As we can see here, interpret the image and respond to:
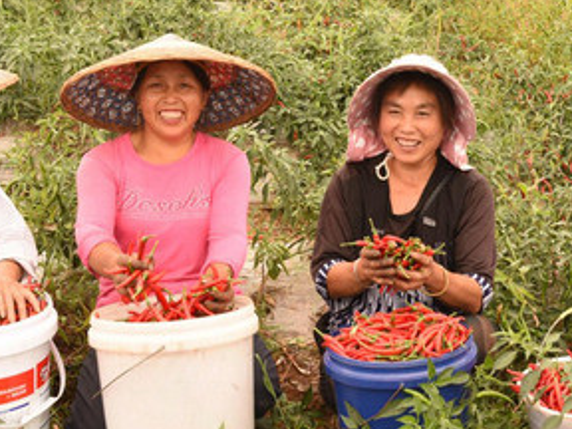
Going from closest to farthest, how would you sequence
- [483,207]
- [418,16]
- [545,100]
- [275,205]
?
[483,207] < [275,205] < [545,100] < [418,16]

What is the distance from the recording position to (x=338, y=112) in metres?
4.68

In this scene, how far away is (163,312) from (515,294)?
1228 millimetres

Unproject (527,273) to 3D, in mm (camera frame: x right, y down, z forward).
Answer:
(885, 215, 3417)

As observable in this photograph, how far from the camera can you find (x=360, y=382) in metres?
2.46

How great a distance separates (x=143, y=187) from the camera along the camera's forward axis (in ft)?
10.0

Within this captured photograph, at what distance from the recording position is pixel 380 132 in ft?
10.1

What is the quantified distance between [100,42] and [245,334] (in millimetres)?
2624

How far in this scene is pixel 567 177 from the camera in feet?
14.8

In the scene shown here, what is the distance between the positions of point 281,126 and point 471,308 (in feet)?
6.93

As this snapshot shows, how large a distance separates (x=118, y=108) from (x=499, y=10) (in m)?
3.53

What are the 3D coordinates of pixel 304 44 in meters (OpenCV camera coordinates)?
(0.11, -0.93, 5.20)

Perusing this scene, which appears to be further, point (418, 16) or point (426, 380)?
point (418, 16)

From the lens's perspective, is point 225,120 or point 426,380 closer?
point 426,380

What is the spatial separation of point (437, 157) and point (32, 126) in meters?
2.65

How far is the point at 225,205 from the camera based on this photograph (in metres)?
3.04

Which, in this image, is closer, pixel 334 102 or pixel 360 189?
pixel 360 189

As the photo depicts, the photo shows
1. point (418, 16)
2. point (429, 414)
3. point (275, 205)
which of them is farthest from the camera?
point (418, 16)

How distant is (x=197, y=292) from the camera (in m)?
2.63

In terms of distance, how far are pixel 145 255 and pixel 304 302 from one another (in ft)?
3.59

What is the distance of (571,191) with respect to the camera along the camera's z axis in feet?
12.9

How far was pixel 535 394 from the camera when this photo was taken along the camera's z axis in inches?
98.9

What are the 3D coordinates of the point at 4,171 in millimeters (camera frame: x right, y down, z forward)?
(-1338, -202, 4624)
